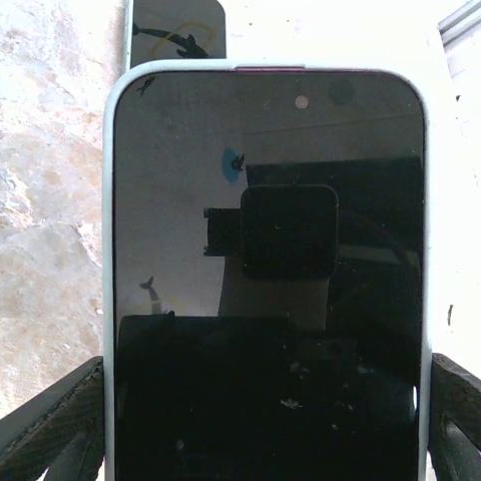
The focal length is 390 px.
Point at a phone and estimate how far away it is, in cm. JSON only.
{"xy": [268, 355], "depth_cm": 8.7}
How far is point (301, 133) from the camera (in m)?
0.086
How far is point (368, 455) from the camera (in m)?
0.087
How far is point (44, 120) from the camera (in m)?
0.211
